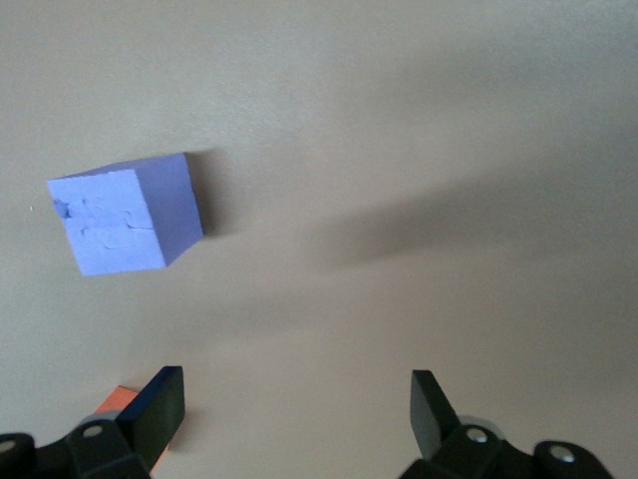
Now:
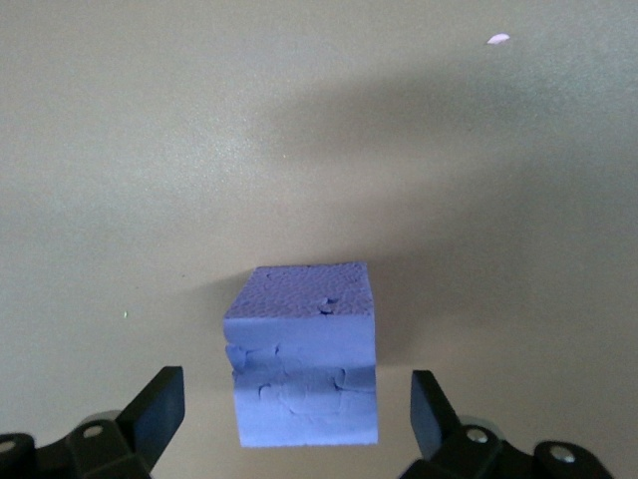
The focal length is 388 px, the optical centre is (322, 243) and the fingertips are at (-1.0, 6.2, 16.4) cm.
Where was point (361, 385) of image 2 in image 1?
[144, 223]
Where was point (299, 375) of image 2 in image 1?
[103, 219]
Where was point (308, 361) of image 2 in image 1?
[106, 207]
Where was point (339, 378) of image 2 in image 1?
[129, 219]
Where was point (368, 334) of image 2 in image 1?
[136, 184]
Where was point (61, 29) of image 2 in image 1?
out of view
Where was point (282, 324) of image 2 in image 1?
[83, 181]
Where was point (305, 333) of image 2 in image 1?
[99, 186]
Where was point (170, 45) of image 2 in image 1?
out of view
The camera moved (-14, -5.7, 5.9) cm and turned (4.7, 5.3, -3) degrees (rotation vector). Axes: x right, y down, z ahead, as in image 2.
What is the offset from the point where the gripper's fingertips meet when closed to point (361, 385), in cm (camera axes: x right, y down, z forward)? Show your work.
Same point in image 1: (144, 223)
Lens distortion: small
With the camera's turn undone = (144, 223) rotated by (-4.7, -5.3, 3) degrees = (99, 244)
Disparity in x = 99 - 361 = -262 px
Pixels from centre = 99 - 322 = -223 px
Depth = (focal length * move right - pixels from centre * move ahead) / disparity = (388 * (-14) - (-223) * 5.9) / (-262) = (-5432 - (-1315.7)) / (-262) = -4116.3 / (-262) = 15.7 cm
Right of the camera = (x - centre x) * depth / focal length = (361 - 322) * 15.7 / 388 = 1.6 cm
Down from the camera = (y - centre y) * depth / focal length = (385 - 243) * 15.7 / 388 = 5.7 cm
From the fingertips = (right, down, depth) - fingertips = (1.6, 5.7, 15.7) - (-1.0, 6.2, 16.4) = (2.6, -0.5, -0.7) cm
Is that point where the fingertips would close? maybe
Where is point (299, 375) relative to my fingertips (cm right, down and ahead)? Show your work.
Same point in image 1: (103, 219)
Lens distortion: small
With the camera's turn undone = (103, 219) rotated by (-4.7, -5.3, 3) degrees = (55, 237)
Disparity in x = 55 - 299 = -244 px
Pixels from centre = 55 - 322 = -267 px
Depth = (focal length * move right - pixels from centre * move ahead) / disparity = (388 * (-14) - (-267) * 5.9) / (-244) = (-5432 - (-1575.3)) / (-244) = -3856.7 / (-244) = 15.8 cm
Right of the camera = (x - centre x) * depth / focal length = (299 - 322) * 15.8 / 388 = -0.9 cm
Down from the camera = (y - centre y) * depth / focal length = (375 - 243) * 15.8 / 388 = 5.4 cm
From the fingertips = (right, down, depth) - fingertips = (-0.9, 5.4, 15.8) - (-1.0, 6.2, 16.4) = (0.1, -0.8, -0.6) cm
Is that point where the fingertips would close? yes
